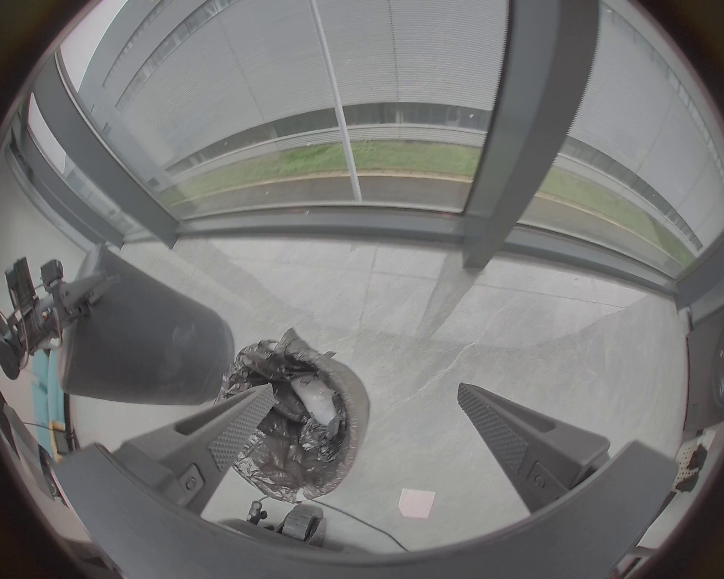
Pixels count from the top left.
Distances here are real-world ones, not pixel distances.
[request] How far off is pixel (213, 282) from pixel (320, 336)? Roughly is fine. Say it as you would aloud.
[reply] Forty-seven centimetres
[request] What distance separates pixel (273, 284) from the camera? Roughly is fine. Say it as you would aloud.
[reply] Fifty-five centimetres
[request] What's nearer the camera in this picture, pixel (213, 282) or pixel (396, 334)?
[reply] Pixel (396, 334)
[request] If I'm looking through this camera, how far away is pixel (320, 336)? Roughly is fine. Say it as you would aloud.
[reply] Forty-eight centimetres
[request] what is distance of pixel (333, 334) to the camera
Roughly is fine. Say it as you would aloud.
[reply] Forty-nine centimetres
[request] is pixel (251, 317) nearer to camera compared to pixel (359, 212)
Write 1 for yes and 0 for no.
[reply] 1
